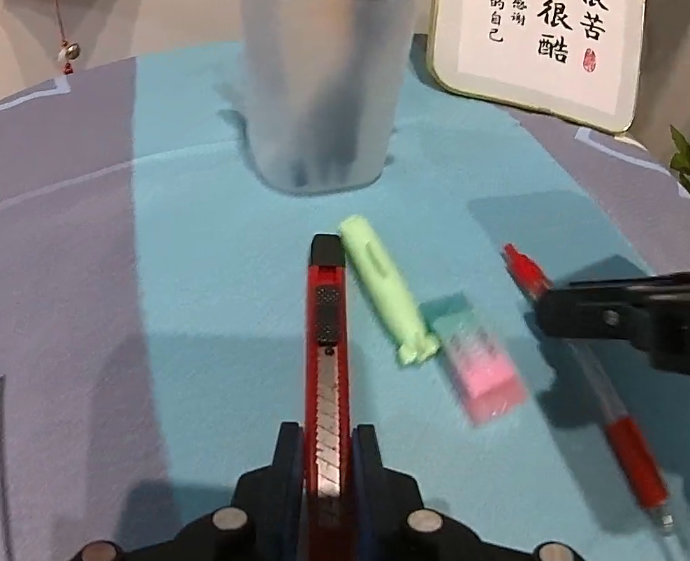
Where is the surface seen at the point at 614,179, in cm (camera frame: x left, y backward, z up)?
(-19.1, -25.6, 7.7)

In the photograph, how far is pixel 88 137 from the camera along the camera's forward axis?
8.76 inches

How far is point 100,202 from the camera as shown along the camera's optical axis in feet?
0.604

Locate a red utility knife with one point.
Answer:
(326,362)

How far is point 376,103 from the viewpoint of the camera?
172 mm

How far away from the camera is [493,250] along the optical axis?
0.189 m

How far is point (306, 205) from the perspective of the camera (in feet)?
0.637

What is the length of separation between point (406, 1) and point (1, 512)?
229 mm

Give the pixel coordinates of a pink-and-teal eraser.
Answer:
(478, 362)

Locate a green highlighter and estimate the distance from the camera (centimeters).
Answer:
(387, 300), 15.1 centimeters

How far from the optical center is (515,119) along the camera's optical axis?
284 mm

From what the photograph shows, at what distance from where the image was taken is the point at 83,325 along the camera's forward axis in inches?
5.52

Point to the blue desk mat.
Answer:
(50, 292)

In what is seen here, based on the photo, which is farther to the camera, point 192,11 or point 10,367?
point 192,11

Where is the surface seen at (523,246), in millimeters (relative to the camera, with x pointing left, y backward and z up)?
(-85, -193, 18)

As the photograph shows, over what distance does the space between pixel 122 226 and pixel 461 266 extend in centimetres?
15.2

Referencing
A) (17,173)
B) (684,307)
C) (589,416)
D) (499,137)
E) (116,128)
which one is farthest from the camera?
(499,137)

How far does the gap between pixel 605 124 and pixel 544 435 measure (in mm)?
298

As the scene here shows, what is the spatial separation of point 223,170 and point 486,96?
208mm

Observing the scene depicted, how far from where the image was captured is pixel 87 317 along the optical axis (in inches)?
5.61

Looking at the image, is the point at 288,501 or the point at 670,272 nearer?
the point at 288,501

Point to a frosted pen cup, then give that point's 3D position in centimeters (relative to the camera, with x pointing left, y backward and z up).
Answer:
(323, 90), at (0.8, -15.8, 7.6)
